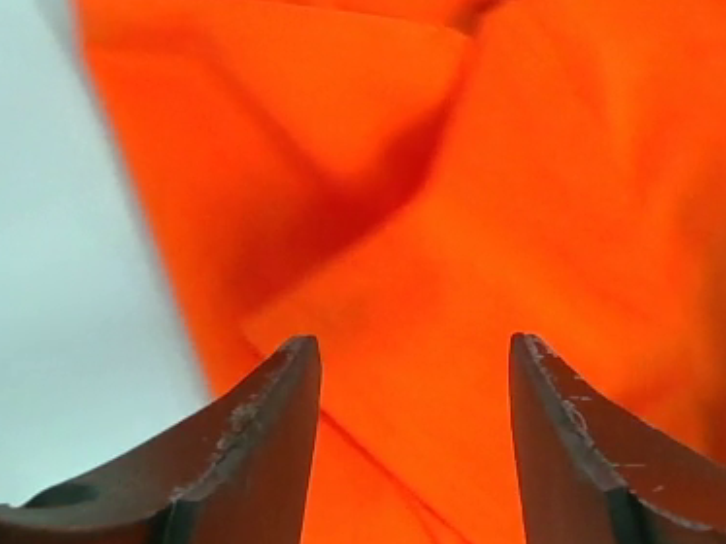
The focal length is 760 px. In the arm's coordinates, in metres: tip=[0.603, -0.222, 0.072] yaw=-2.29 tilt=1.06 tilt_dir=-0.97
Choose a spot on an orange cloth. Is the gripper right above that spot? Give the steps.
Orange cloth: pixel (402, 158)
Going straight down, the gripper lands at: (341, 358)
Error right in the image ≈ 0.016 m
Error up in the image ≈ 0.052 m
Image right, in the arm's axes = (cos(yaw), sin(yaw)) = (cos(-2.29), sin(-2.29)) = (-0.659, -0.752)
Image up, in the arm's axes = (-sin(yaw), cos(yaw)) = (0.752, -0.659)
Move = error right * image right + error up * image up = 0.016 * (-0.659, -0.752) + 0.052 * (0.752, -0.659) = (0.029, -0.046) m
Goal = tip + move = (0.603, -0.222) + (0.029, -0.046) = (0.632, -0.268) m
Length of the move = sqrt(0.029^2 + (-0.046)^2) = 0.054 m
Lined up (within 0.02 m)? 0.054 >= 0.02, so no
